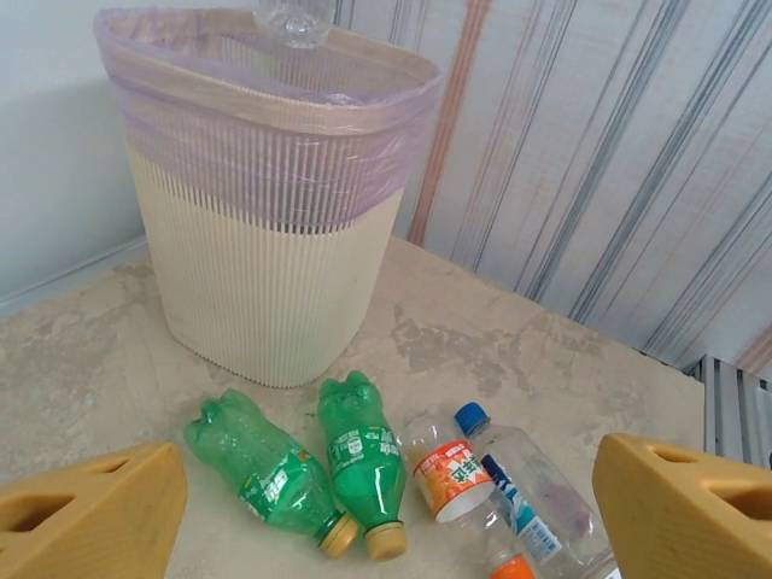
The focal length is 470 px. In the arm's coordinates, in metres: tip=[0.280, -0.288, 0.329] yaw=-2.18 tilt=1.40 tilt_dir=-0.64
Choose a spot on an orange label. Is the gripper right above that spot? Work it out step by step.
Orange label: pixel (451, 469)
Going straight down, the gripper lands: below the image
Error right in the image ≈ 0.101 m
Error up in the image ≈ 0.168 m
Image right, in the arm's axes = (cos(yaw), sin(yaw)) = (cos(-2.18), sin(-2.18)) = (-0.572, -0.820)
Image up, in the arm's axes = (-sin(yaw), cos(yaw)) = (0.820, -0.572)
Move = error right * image right + error up * image up = 0.101 * (-0.572, -0.820) + 0.168 * (0.820, -0.572) = (0.080, -0.179) m
New position = tip + move = (0.280, -0.288) + (0.080, -0.179) = (0.360, -0.467) m
Distance to move = sqrt(0.080^2 + (-0.179)^2) = 0.196 m
Lined up (within 0.02 m)? 0.196 >= 0.02, so no
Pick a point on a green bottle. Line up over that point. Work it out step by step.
Green bottle: pixel (368, 471)
Going straight down, the gripper lands: below the image
Error right in the image ≈ 0.032 m
Error up in the image ≈ 0.162 m
Image right, in the arm's axes = (cos(yaw), sin(yaw)) = (cos(-2.18), sin(-2.18)) = (-0.572, -0.820)
Image up, in the arm's axes = (-sin(yaw), cos(yaw)) = (0.820, -0.572)
Move = error right * image right + error up * image up = 0.032 * (-0.572, -0.820) + 0.162 * (0.820, -0.572) = (0.115, -0.119) m
New position = tip + move = (0.280, -0.288) + (0.115, -0.119) = (0.395, -0.407) m
Distance to move = sqrt(0.115^2 + (-0.119)^2) = 0.165 m
Lined up already (within 0.02 m)? 0.165 >= 0.02, so no
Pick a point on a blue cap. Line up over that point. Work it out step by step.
Blue cap: pixel (471, 415)
Going straight down, the gripper lands: below the image
Error right in the image ≈ 0.133 m
Error up in the image ≈ 0.241 m
Image right, in the arm's axes = (cos(yaw), sin(yaw)) = (cos(-2.18), sin(-2.18)) = (-0.572, -0.820)
Image up, in the arm's axes = (-sin(yaw), cos(yaw)) = (0.820, -0.572)
Move = error right * image right + error up * image up = 0.133 * (-0.572, -0.820) + 0.241 * (0.820, -0.572) = (0.122, -0.247) m
New position = tip + move = (0.280, -0.288) + (0.122, -0.247) = (0.402, -0.535) m
Distance to move = sqrt(0.122^2 + (-0.247)^2) = 0.275 m
Lined up already (within 0.02 m)? 0.275 >= 0.02, so no
